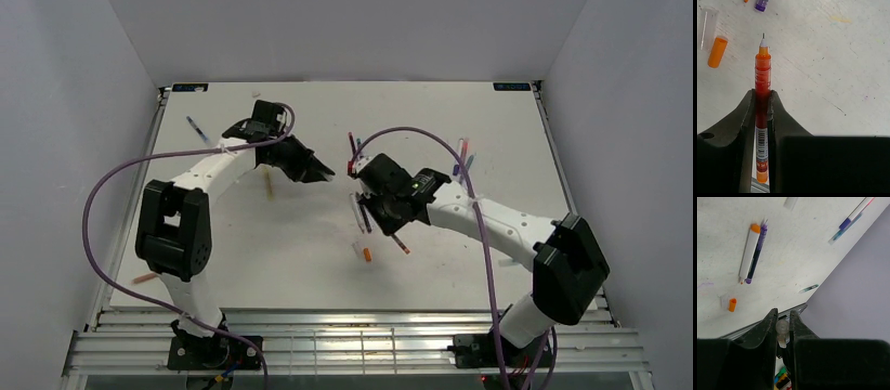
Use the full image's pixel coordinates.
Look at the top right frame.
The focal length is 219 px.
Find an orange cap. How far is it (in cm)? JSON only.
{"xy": [717, 52], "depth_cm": 22.1}
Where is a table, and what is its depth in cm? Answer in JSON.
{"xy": [861, 19], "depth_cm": 22.7}
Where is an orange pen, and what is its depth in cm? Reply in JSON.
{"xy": [762, 66], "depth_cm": 13.3}
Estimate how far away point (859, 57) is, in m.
0.245
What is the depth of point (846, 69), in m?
0.251
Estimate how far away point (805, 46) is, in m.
0.235
